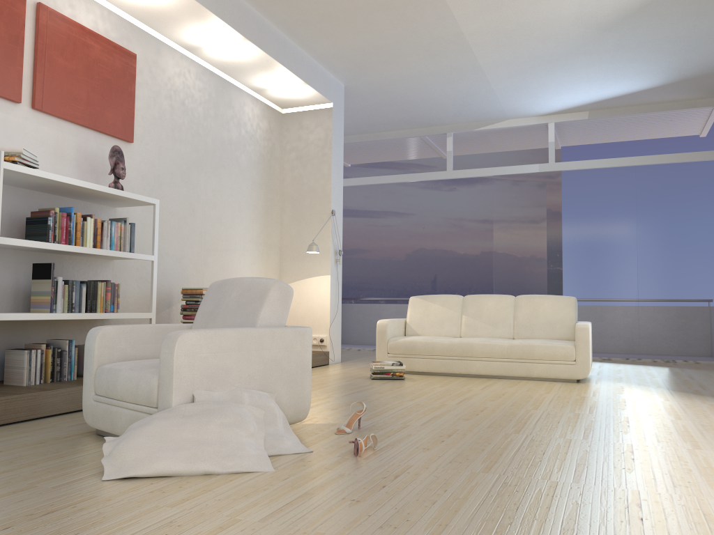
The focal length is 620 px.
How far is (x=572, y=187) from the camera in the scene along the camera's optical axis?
29.6 feet

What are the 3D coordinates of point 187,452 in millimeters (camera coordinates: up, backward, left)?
(-757, -2530, 692)

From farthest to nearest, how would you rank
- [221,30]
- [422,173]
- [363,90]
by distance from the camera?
[422,173] > [363,90] > [221,30]

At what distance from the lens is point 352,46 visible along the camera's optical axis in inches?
269

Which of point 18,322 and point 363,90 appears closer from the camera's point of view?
point 18,322

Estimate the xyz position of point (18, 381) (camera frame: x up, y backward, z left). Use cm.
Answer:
(-73, -398, 218)

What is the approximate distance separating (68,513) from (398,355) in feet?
15.5

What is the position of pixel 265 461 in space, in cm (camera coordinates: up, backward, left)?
(-82, -263, 39)

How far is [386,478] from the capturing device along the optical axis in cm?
250

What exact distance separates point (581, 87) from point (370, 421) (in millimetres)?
6092

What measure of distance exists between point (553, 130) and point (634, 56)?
216 centimetres

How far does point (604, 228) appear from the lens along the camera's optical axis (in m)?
8.82

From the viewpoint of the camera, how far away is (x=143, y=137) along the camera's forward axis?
558 centimetres

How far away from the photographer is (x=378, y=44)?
680 cm

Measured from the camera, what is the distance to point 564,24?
627 cm

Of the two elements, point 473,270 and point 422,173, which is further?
point 473,270

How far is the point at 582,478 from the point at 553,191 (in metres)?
7.17

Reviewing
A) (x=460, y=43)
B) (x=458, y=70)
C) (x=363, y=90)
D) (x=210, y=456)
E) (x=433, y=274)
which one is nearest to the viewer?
(x=210, y=456)

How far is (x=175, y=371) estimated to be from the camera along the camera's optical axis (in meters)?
2.77

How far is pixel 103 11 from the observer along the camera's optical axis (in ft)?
16.9

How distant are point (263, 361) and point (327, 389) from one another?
2.18 m

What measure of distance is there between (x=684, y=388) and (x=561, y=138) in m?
5.56

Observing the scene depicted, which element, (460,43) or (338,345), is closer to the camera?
(460,43)
